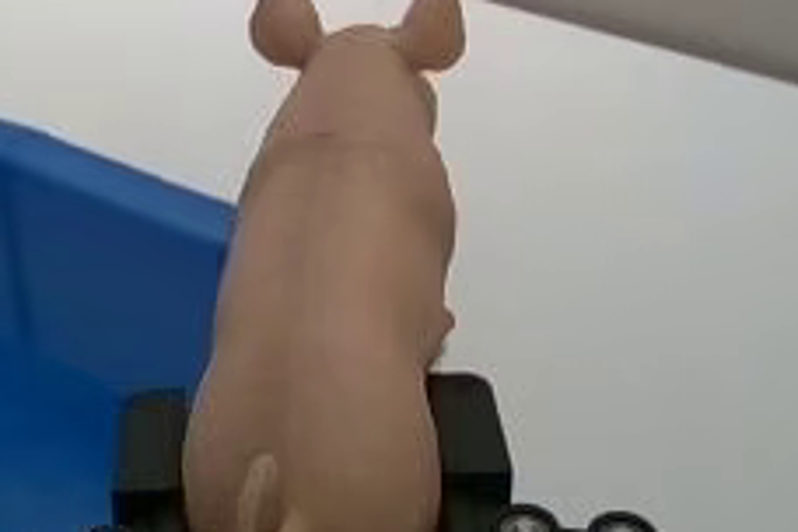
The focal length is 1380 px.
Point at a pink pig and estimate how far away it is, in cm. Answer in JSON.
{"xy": [309, 470], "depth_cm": 14.5}
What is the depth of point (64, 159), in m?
0.354
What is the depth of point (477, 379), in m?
0.160
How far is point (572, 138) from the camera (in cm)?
48.4
